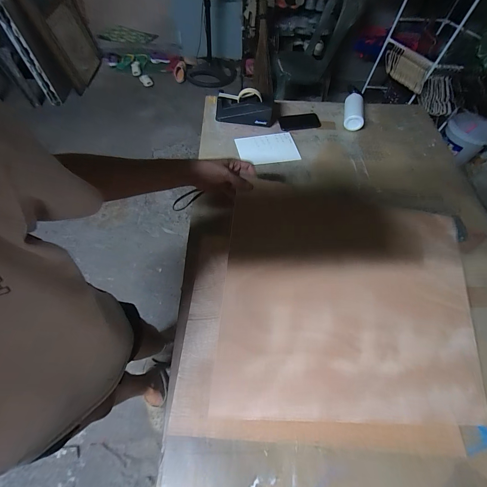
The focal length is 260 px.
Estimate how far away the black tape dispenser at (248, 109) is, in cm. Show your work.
Opposite edges: (216, 103), (274, 109)
Physical size ≈ 20.6 cm
Size in the image = sqrt((274 - 216)^2 + (109 - 103)^2) = 58 px
Distance = focal length * physical size / size in the image = 260 * 20.6 / 58 = 92.3 cm
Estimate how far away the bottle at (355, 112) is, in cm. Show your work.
Opposite edges: (353, 92), (353, 132)
Physical size ≈ 15.1 cm
Size in the image = 132 - 92 = 40 px
Distance = focal length * physical size / size in the image = 260 * 15.1 / 40 = 98.2 cm
